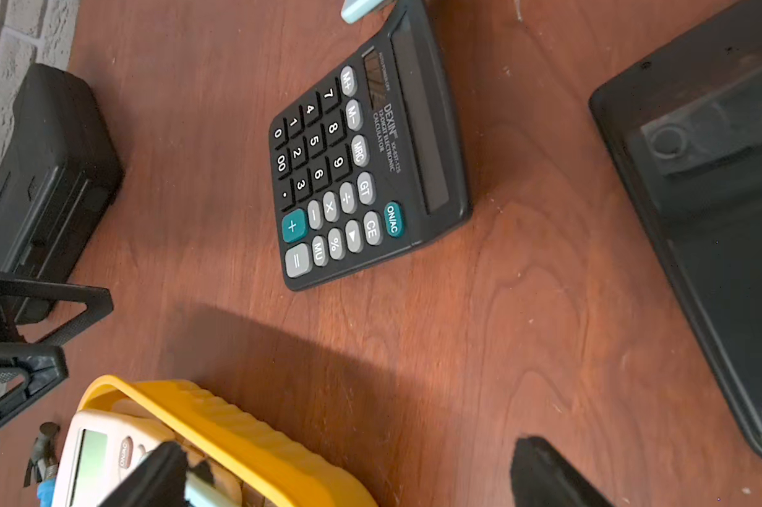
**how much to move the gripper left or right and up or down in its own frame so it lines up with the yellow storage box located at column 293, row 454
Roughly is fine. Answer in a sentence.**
Aligning the claw with the yellow storage box located at column 293, row 454 in the end effector's frame takes 0.03m to the left and 0.12m down.

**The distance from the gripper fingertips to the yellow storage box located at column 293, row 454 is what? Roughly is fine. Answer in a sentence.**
The straight-line distance between the gripper tips and the yellow storage box located at column 293, row 454 is 0.16m.

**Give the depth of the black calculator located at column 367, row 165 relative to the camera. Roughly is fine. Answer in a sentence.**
From the look of it, the black calculator located at column 367, row 165 is 0.23m from the camera.

